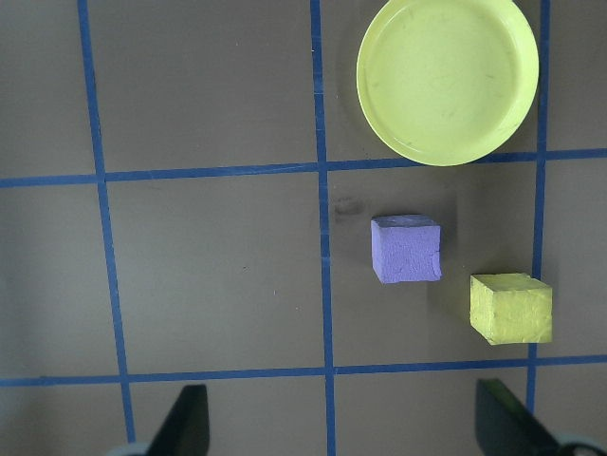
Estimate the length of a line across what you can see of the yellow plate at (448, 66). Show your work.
Physical span ≈ 18.3 cm
Opposite edges: (357, 82), (536, 82)
Span in the image = 536 - 357 = 179 px
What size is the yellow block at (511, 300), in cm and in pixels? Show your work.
Physical span ≈ 7.7 cm
Opposite edges: (511, 274), (511, 342)
Span in the image = 342 - 274 = 68 px
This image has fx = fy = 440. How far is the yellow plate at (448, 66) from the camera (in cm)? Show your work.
Distance from the camera = focal length × physical span / span in the image = 440 × 18.3 / 179 = 45.0 cm
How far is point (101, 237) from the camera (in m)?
0.50
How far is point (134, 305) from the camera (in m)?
0.51
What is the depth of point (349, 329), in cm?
51.4
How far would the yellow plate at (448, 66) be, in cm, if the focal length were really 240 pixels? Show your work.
Distance from the camera = focal length × physical span / span in the image = 240 × 18.3 / 179 = 24.5 cm
